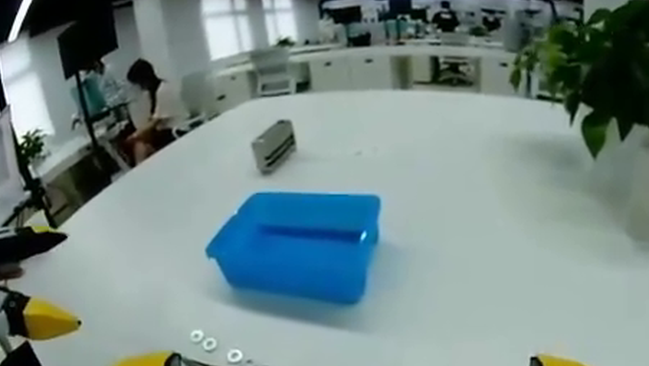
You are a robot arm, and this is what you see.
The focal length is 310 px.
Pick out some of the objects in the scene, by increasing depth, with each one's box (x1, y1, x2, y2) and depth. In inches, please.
1. blue plastic box: [206, 193, 381, 304], 14.3 in
2. gray stapler: [252, 120, 296, 174], 21.9 in
3. office chair: [250, 46, 296, 97], 108.5 in
4. office chair: [436, 32, 473, 86], 179.5 in
5. black monitor: [328, 6, 363, 24], 190.7 in

